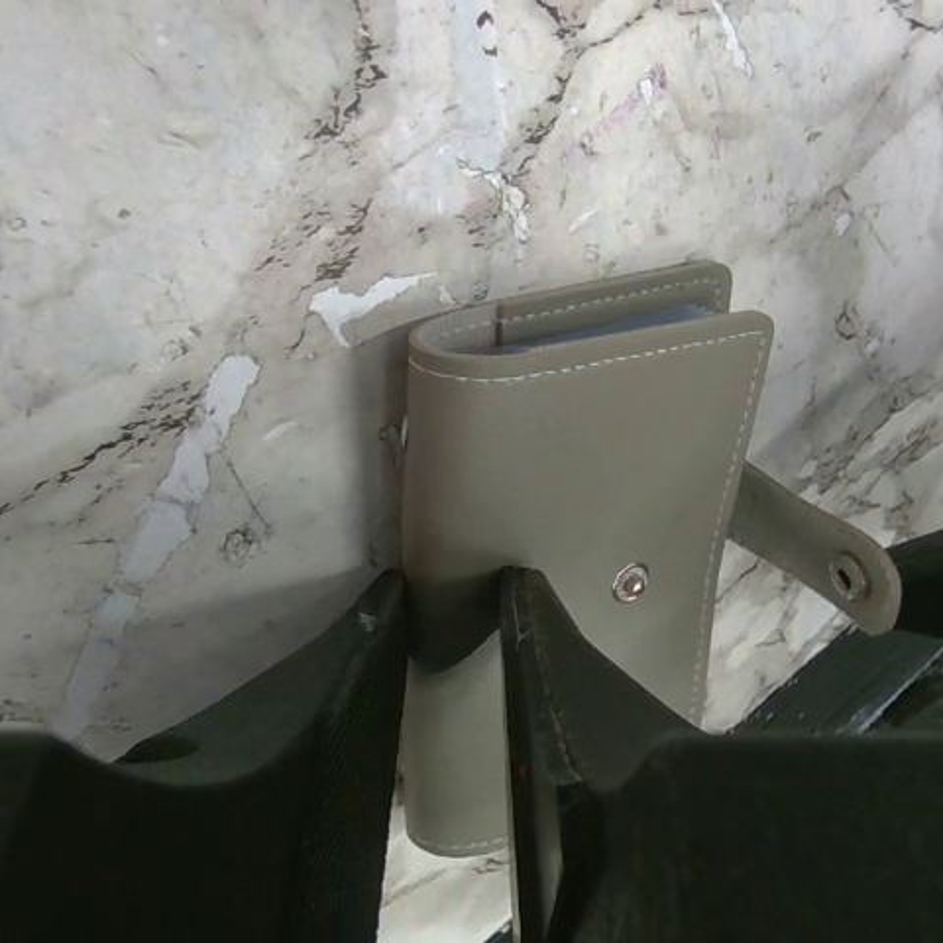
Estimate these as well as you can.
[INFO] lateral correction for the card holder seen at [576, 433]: right
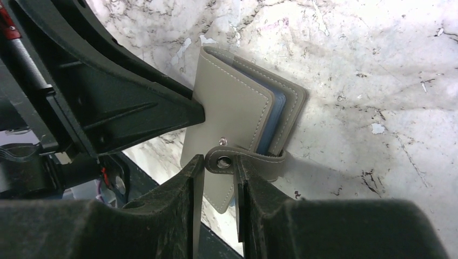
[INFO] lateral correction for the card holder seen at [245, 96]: right
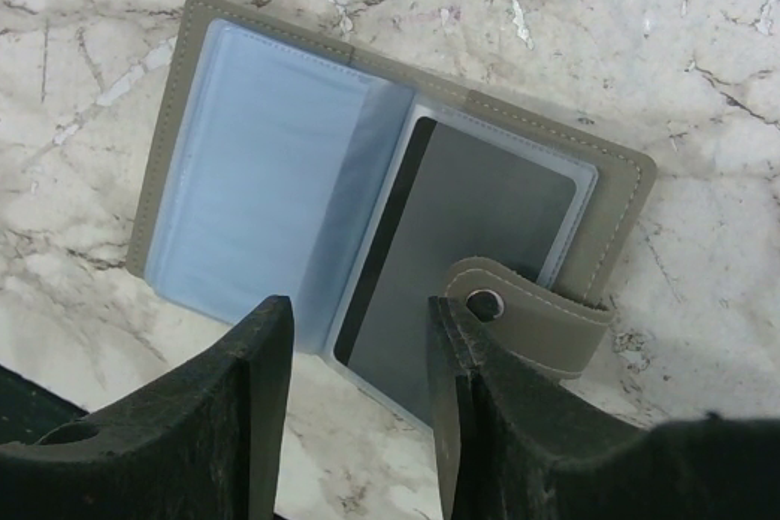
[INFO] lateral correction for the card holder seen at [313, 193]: left
